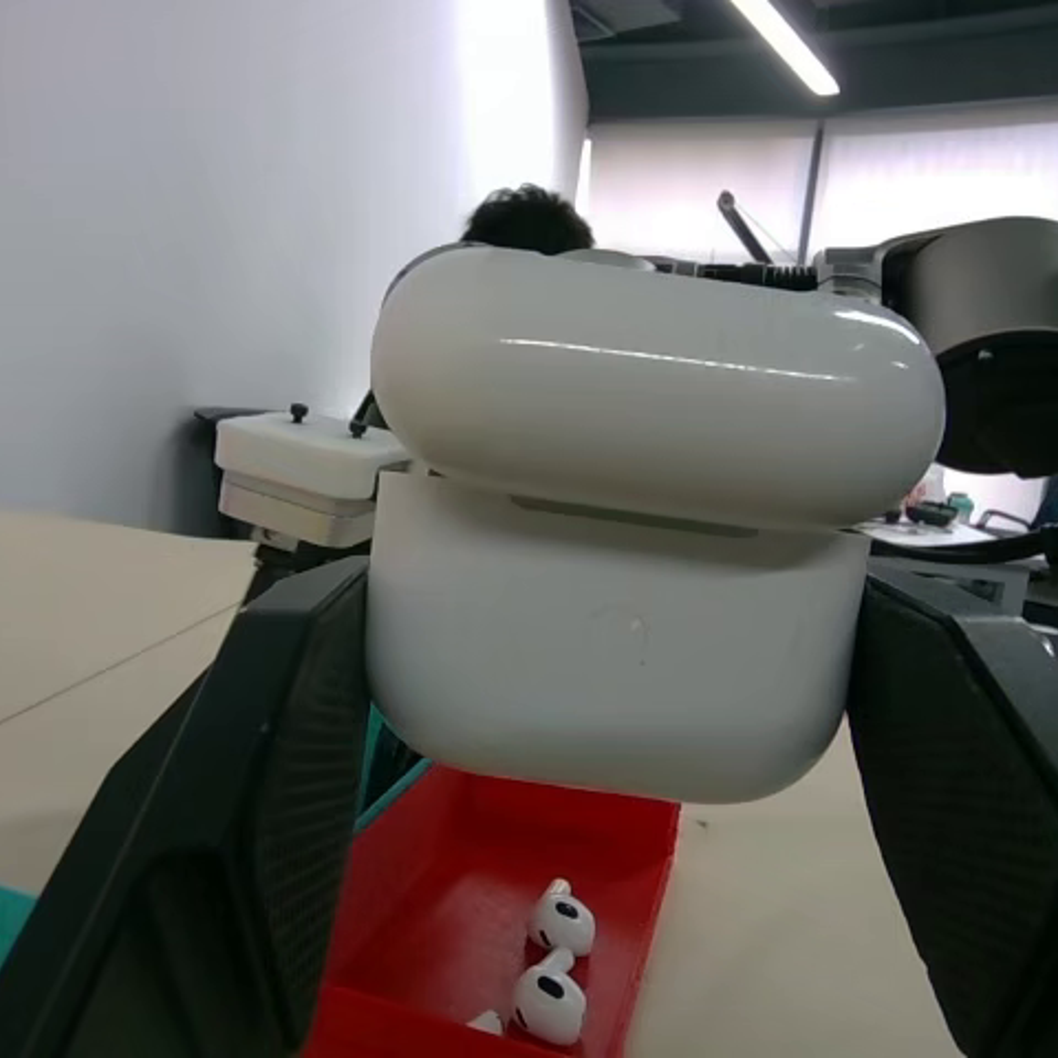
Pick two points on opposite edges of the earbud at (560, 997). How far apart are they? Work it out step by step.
True size ≈ 1.8 cm
Edge pixels: (514, 997), (585, 997)
Size in the image = 585 - 514 = 71 px
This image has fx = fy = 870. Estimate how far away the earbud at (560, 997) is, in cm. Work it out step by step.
Depth = focal length × true size / size in the image = 870 × 1.8 / 71 = 22.1 cm
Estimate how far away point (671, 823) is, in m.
0.304
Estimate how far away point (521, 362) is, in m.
0.074
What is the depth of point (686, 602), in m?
0.085
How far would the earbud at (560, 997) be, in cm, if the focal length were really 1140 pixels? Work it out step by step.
Depth = focal length × true size / size in the image = 1140 × 1.8 / 71 = 28.9 cm
